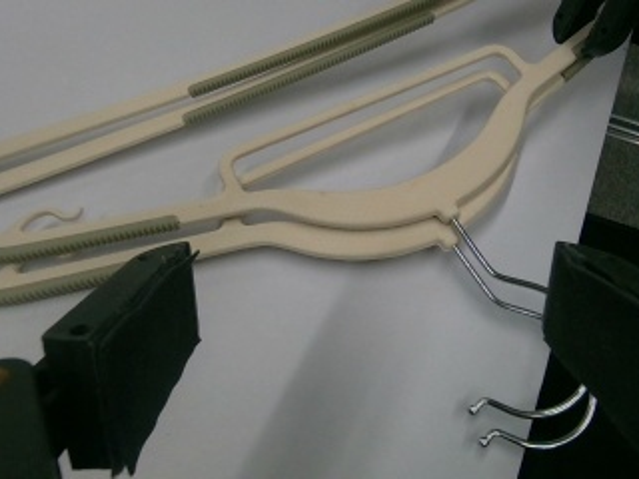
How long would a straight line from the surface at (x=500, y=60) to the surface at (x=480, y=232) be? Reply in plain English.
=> The surface at (x=480, y=232) lies at a distance from the surface at (x=500, y=60) of about 0.125 meters.
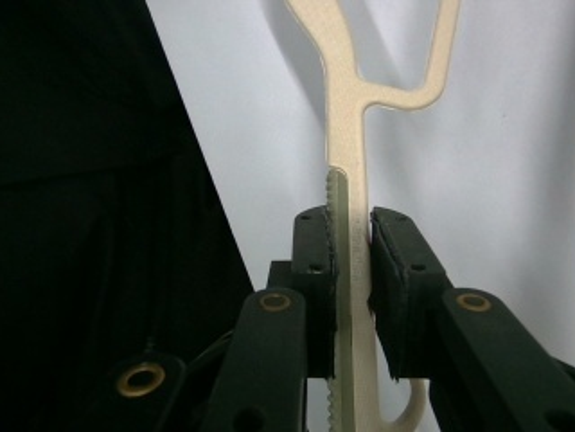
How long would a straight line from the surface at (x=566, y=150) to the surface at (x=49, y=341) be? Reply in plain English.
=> The surface at (x=49, y=341) lies at a distance from the surface at (x=566, y=150) of about 0.241 meters.
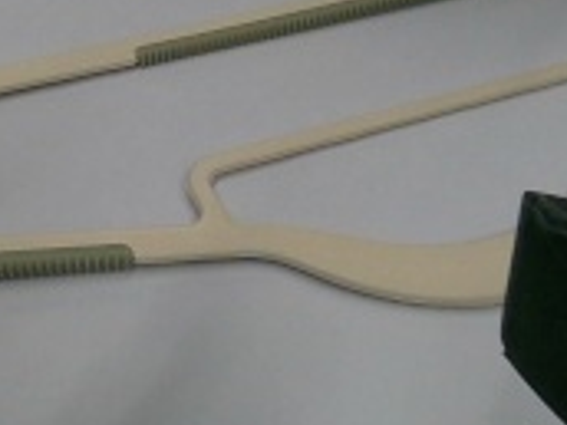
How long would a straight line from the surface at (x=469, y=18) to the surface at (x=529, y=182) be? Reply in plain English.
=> The surface at (x=529, y=182) lies at a distance from the surface at (x=469, y=18) of about 0.076 meters.
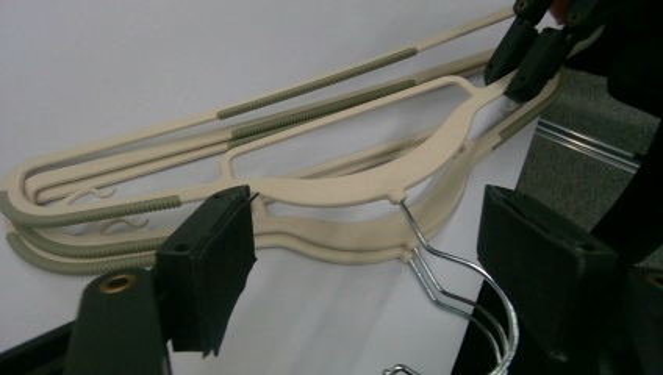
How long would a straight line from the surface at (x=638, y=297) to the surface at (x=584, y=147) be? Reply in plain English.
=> The surface at (x=584, y=147) lies at a distance from the surface at (x=638, y=297) of about 1.249 meters.
